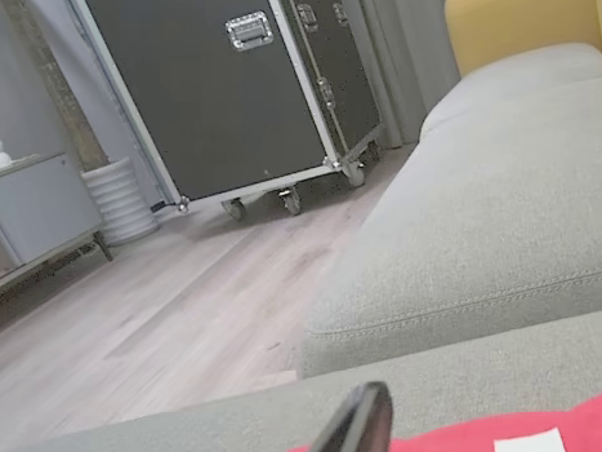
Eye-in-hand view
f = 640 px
The surface at (596, 204) and the surface at (170, 125) differ in depth, and the closer of them is the surface at (596, 204).
The 3D distance between the surface at (244, 176) and the surface at (170, 125) comes to 0.32 m.
The distance from the camera to the surface at (143, 186) exceeds that to the surface at (244, 176) by 1.02 m.
Going straight from the surface at (89, 215) to the surface at (596, 204) covers 2.81 m.
Of the surface at (89, 215) and the surface at (0, 422), the more distant from the viewpoint is the surface at (89, 215).
